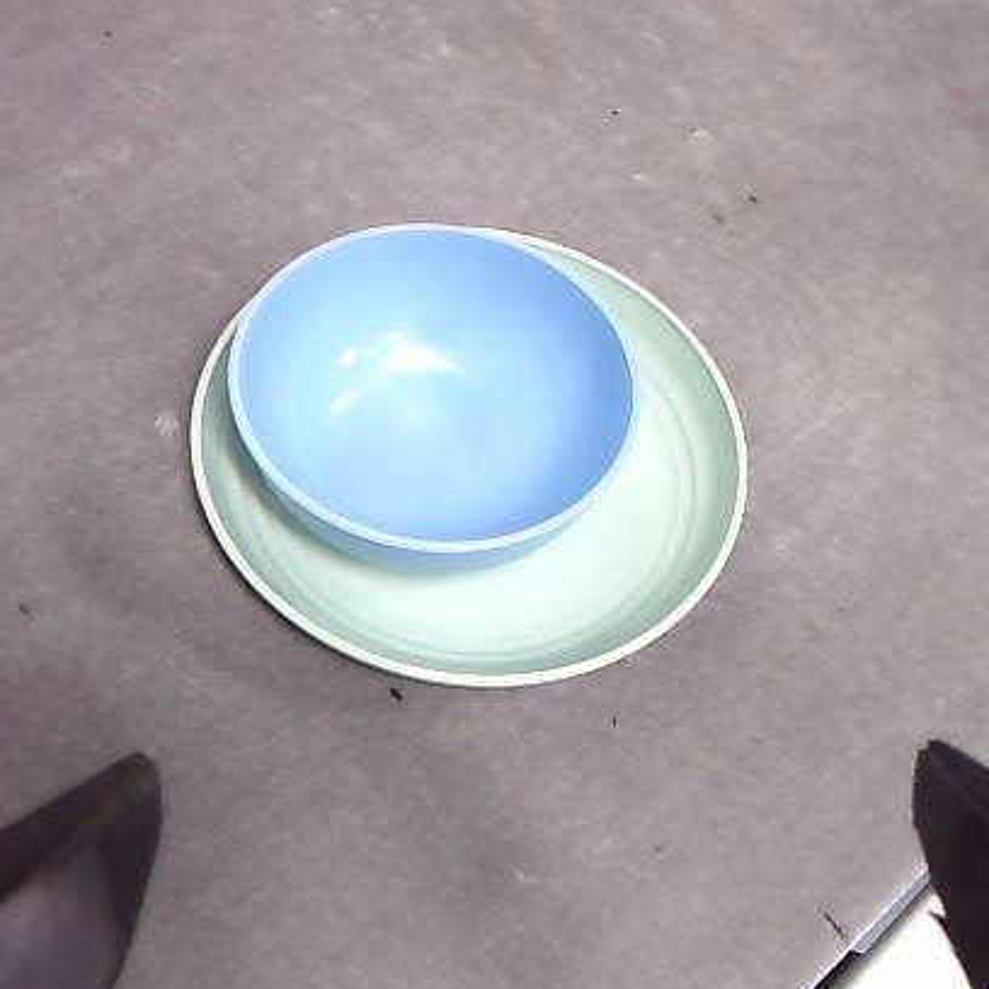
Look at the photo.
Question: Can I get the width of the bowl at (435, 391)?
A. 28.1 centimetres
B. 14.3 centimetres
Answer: B

